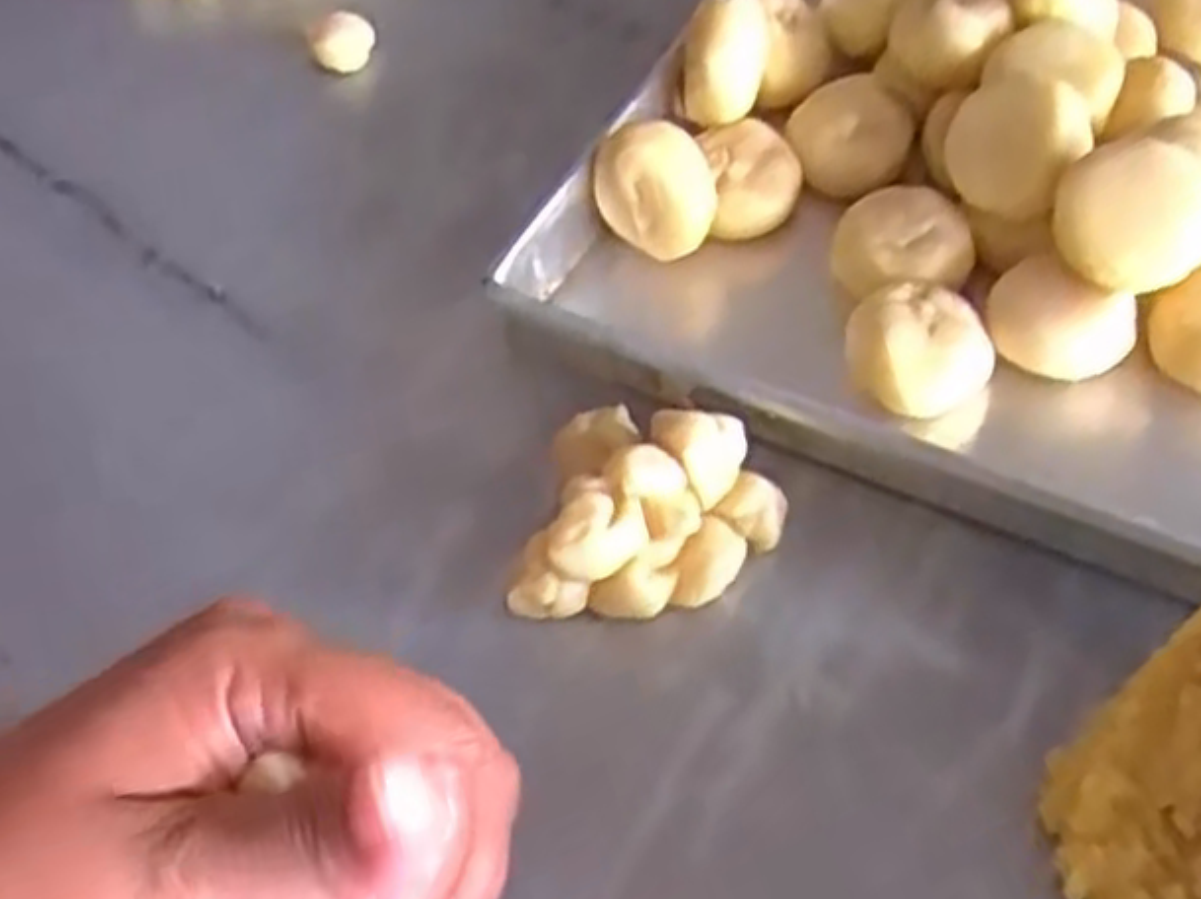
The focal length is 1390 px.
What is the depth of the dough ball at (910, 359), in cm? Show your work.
Edge pixels: (844, 350), (995, 350)
Actual span ~ 4.2 cm
Apparent span = 995 - 844 = 151 px
Depth = focal length * actual span / apparent span = 1390 * 4.2 / 151 = 38.7 cm
